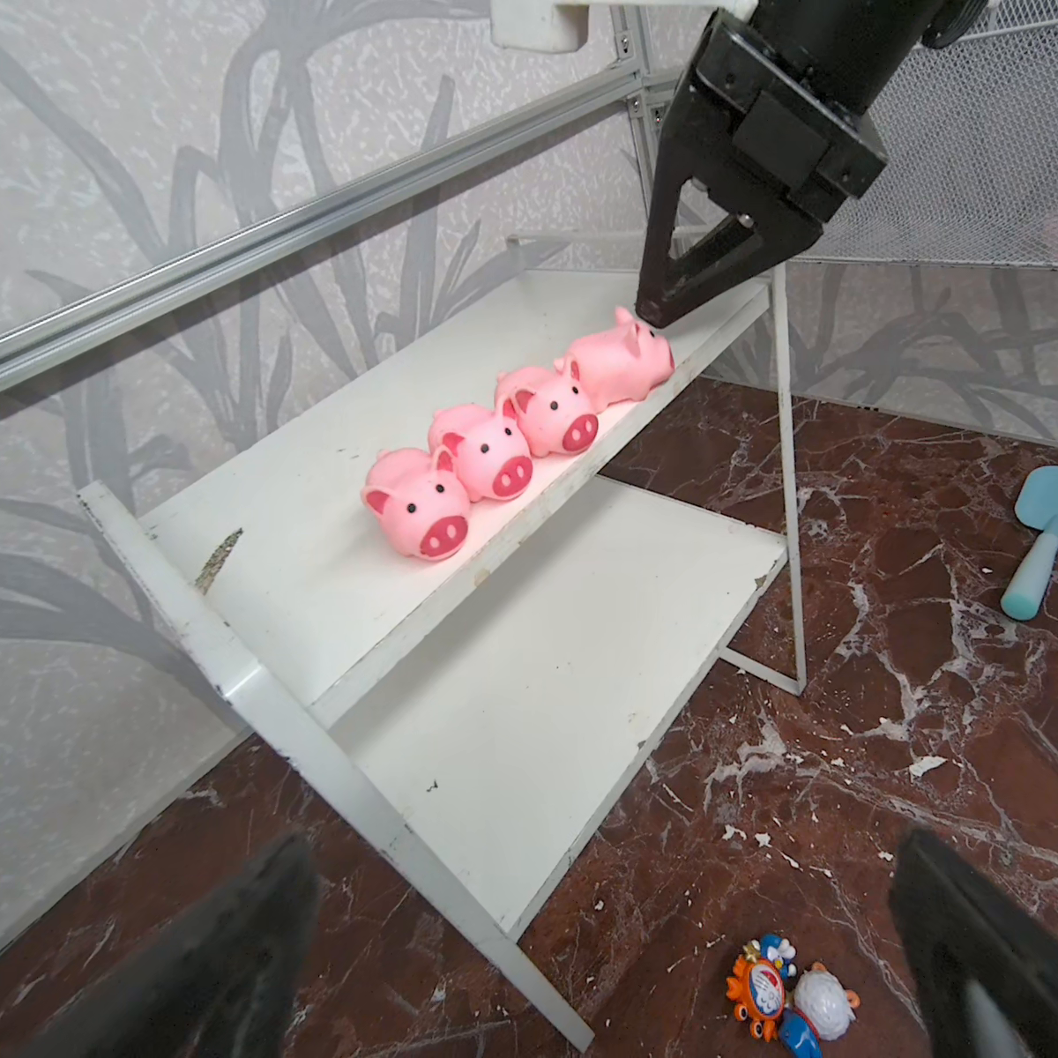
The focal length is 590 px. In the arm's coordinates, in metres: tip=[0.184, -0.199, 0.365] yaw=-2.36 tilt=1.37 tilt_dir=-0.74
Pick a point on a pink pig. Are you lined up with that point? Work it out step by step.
Pink pig: pixel (416, 497)
Going straight down, the gripper lands: below the picture
Offset right in the picture: about -0.063 m
Offset up in the picture: about 0.119 m
Picture right, in the arm's axes = (cos(yaw), sin(yaw)) = (cos(-2.36), sin(-2.36)) = (-0.710, -0.704)
Picture up, in the arm's axes = (-sin(yaw), cos(yaw)) = (0.704, -0.710)
Move = offset right * picture right + offset up * picture up = -0.063 * (-0.710, -0.704) + 0.119 * (0.704, -0.710) = (0.129, -0.040) m
Target = tip + move = (0.184, -0.199) + (0.129, -0.040) = (0.313, -0.239) m
Distance to move = sqrt(0.129^2 + (-0.040)^2) = 0.135 m
Lined up (within 0.02 m)? 0.135 >= 0.02, so no
